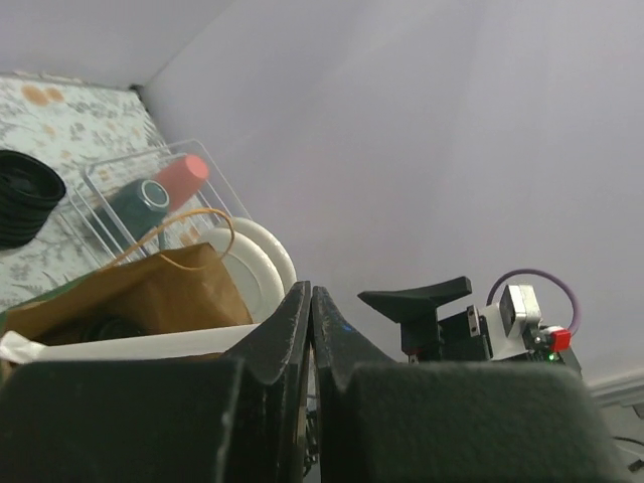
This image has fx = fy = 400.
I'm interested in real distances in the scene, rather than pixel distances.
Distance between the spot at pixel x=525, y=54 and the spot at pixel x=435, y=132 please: About 193 mm
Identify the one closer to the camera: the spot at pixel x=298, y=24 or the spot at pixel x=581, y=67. The spot at pixel x=581, y=67
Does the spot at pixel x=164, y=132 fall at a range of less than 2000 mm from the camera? Yes
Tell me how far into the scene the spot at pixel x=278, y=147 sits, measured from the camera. About 864 mm
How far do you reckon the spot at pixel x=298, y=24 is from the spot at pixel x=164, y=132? About 400 mm
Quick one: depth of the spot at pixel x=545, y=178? About 715 mm
